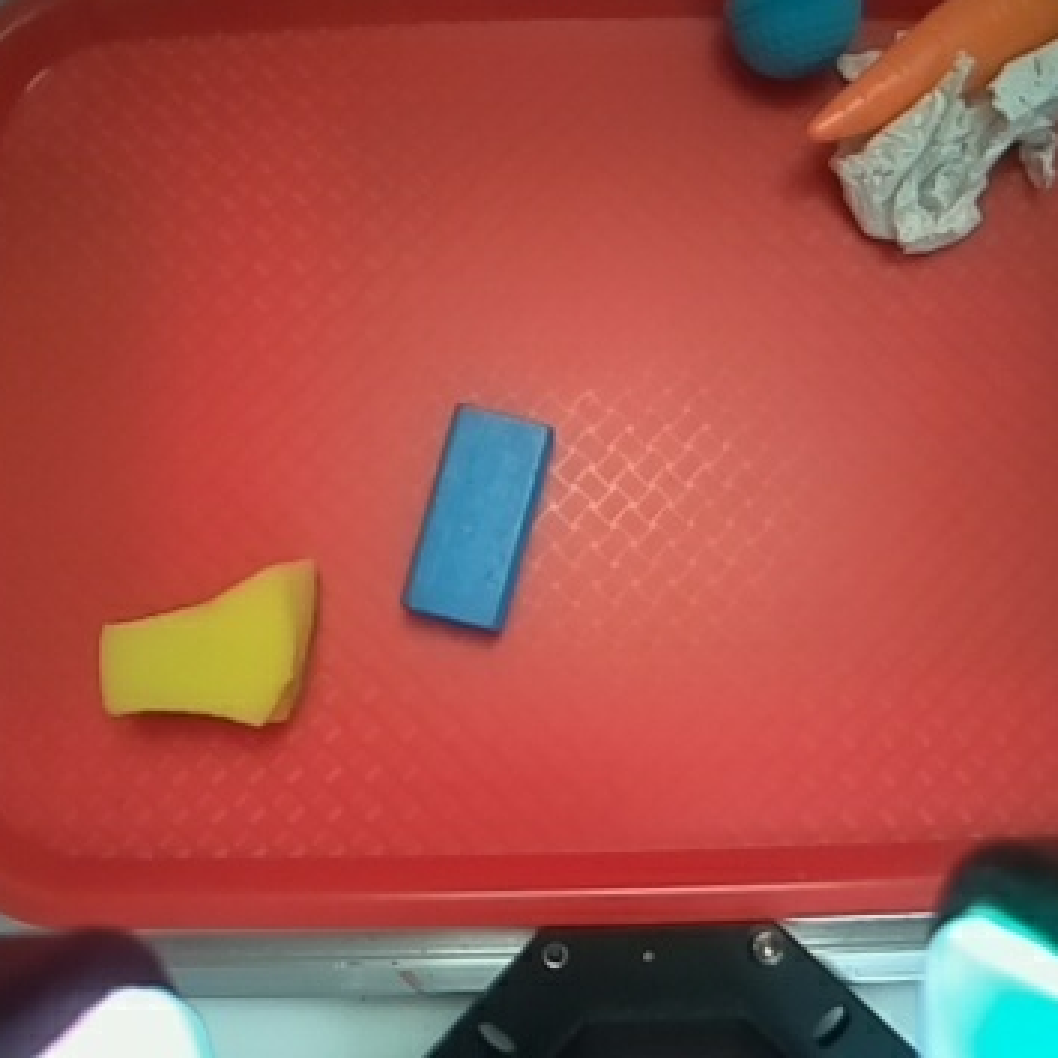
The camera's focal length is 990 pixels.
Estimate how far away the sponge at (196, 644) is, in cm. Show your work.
Physical span ≈ 5.7 cm
Endpoints: (100, 644), (309, 644)
Span in pixels = 309 - 100 = 209 px
Depth = focal length · physical span / span in pixels = 990 · 5.7 / 209 = 27.0 cm
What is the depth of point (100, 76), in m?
0.307
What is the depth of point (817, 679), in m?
0.293
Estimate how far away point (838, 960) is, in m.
0.284
